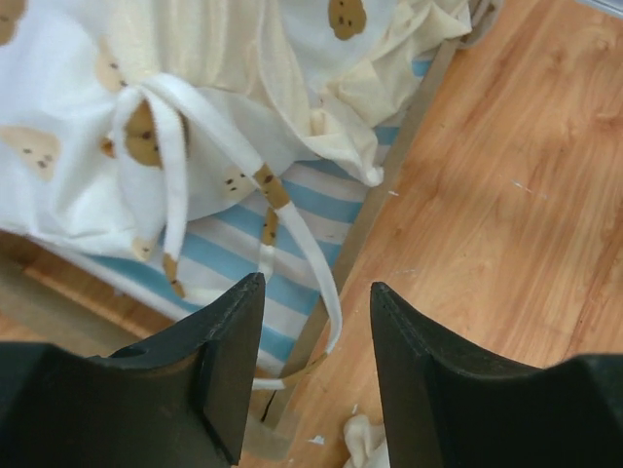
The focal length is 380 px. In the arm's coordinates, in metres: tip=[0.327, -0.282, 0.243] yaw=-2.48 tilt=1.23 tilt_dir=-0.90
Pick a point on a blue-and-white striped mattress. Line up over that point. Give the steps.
Blue-and-white striped mattress: at (221, 243)
Where the gripper would land: (322, 322)
Gap right in the image ≈ -0.081 m
Gap up in the image ≈ 0.065 m
Image right, in the arm's axes = (cos(yaw), sin(yaw)) = (cos(-2.48), sin(-2.48)) = (-0.789, -0.614)
Image up, in the arm's axes = (-sin(yaw), cos(yaw)) = (0.614, -0.789)
Move = gap right × image right + gap up × image up = -0.081 × (-0.789, -0.614) + 0.065 × (0.614, -0.789) = (0.104, -0.002) m
Target = tip + move = (0.327, -0.282) + (0.104, -0.002) = (0.431, -0.284) m
Length of the move = √(0.104² + (-0.002)²) = 0.104 m
Lined up already (within 0.02 m)? 0.104 ≥ 0.02, so no
